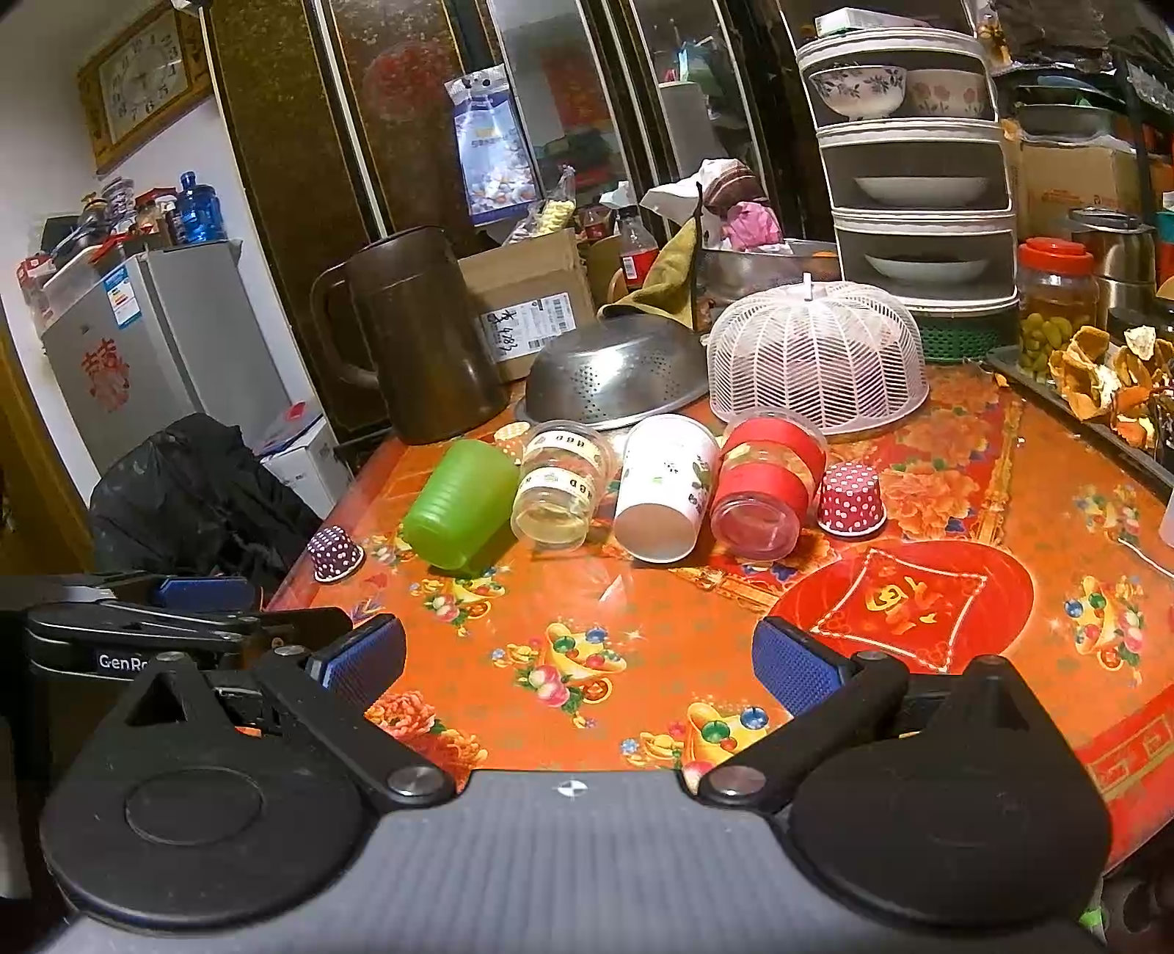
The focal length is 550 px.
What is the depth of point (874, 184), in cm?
45.4
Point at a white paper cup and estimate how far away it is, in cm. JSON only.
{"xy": [661, 489], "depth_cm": 30.6}
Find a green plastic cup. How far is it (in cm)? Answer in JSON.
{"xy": [459, 505], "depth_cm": 36.3}
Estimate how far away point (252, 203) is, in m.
0.974
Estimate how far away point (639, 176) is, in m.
1.039
